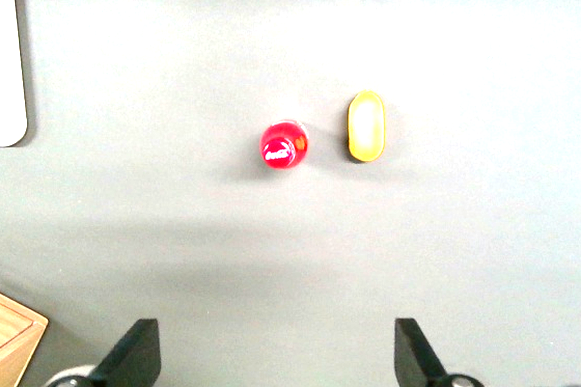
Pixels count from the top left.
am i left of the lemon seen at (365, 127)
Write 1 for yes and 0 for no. 1
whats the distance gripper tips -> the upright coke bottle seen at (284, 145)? About 22.6 centimetres.
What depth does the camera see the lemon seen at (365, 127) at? About 49.2 centimetres.
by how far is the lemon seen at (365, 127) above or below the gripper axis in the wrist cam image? Up: 8.5 centimetres.
